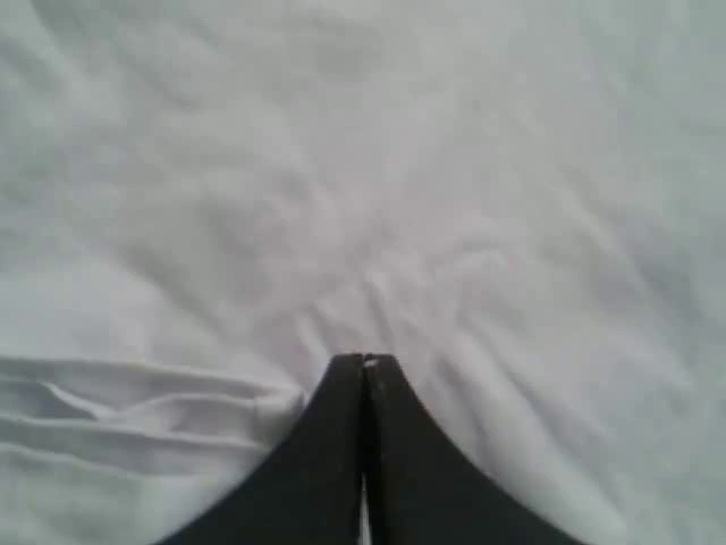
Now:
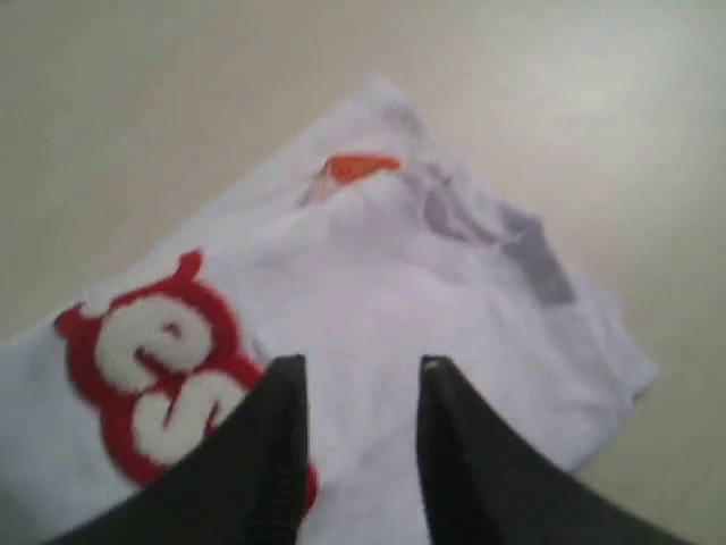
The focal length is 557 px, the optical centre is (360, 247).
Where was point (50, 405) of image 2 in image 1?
out of view
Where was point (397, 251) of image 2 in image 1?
out of view
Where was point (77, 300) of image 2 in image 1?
out of view
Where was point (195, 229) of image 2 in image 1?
out of view
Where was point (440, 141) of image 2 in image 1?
out of view
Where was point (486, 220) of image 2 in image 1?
out of view
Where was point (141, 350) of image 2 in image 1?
out of view
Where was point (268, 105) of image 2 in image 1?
out of view
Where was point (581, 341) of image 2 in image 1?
out of view
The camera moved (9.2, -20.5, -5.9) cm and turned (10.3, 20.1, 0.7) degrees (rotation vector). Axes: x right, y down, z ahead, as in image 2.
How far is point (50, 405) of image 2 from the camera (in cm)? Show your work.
Same point in image 1: out of view, so can't triangulate
Estimated depth: about 26.1 cm
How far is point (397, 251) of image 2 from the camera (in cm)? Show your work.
Same point in image 1: out of view, so can't triangulate
Estimated depth: about 32.6 cm
